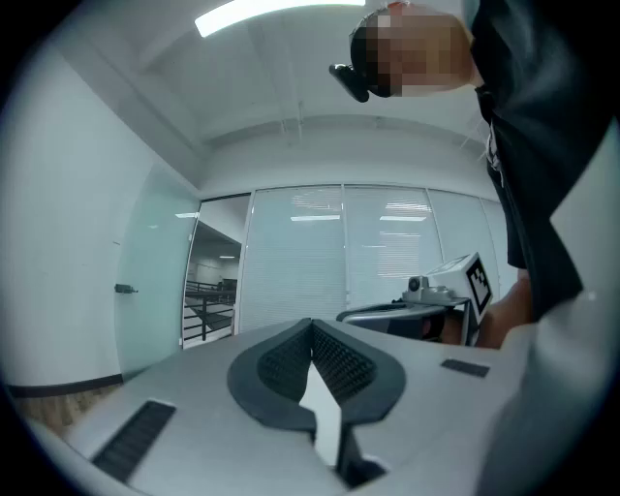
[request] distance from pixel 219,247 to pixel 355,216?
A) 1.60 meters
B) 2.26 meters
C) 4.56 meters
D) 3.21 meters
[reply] D
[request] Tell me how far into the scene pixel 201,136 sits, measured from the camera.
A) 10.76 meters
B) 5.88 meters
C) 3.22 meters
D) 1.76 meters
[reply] D
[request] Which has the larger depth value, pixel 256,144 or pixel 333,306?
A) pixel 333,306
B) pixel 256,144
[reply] B
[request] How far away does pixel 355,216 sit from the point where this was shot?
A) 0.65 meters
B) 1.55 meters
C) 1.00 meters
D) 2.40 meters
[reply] B
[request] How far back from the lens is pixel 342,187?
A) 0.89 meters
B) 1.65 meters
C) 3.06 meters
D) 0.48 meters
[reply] B
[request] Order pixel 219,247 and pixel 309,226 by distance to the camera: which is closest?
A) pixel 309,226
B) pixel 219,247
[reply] A
